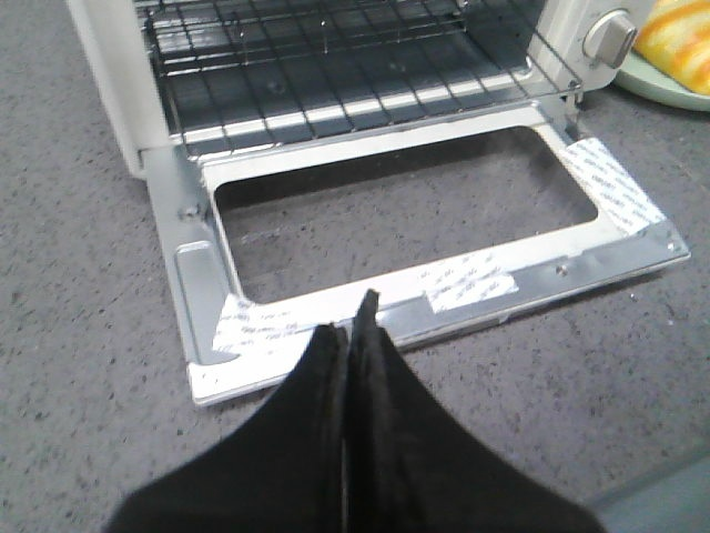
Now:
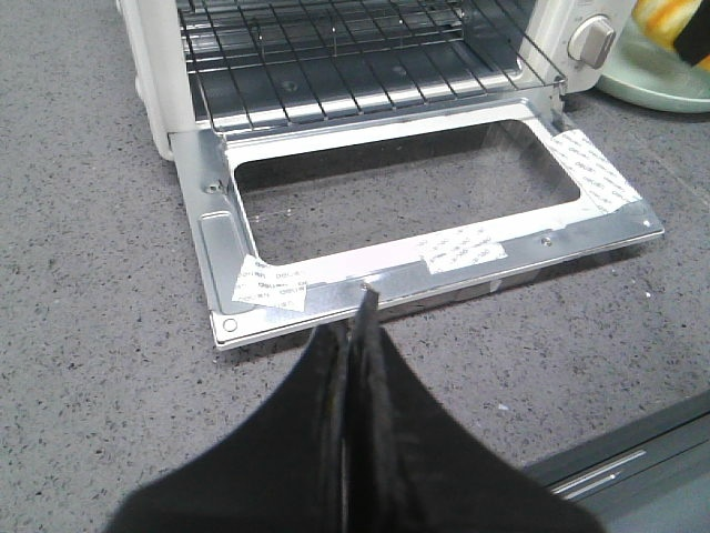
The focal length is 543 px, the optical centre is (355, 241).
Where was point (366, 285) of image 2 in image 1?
hidden
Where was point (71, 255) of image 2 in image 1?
[37, 287]
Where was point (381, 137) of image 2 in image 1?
[376, 149]
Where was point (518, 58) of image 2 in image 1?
[527, 56]
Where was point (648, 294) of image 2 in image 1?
[670, 322]
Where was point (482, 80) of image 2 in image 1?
[484, 81]
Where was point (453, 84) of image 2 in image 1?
[452, 87]
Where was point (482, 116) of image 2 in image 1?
[488, 122]
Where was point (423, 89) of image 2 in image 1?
[419, 93]
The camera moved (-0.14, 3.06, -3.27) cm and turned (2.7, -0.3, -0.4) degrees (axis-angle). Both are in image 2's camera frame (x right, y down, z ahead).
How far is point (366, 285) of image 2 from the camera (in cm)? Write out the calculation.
Match in image 1: hidden, so can't triangulate
Depth ~ 30.0 cm
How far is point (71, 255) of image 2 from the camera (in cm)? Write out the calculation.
Match in image 1: (37, 287)
Lens distortion: small
With the camera's turn undone = (37, 287) rotated by (-2.7, 0.3, 0.4) degrees = (39, 310)
Shift in y = 310 - 255 = 55 px
Pixels from centre = 310 - 241 = 69 px
Depth = (focal length * move down - pixels from centre * move ahead) / shift = (543 * 3.06 - 69 * (-3.27)) / 55 = (1661.58 - (-225.63)) / 55 = 1887.21 / 55 = 34.3 cm
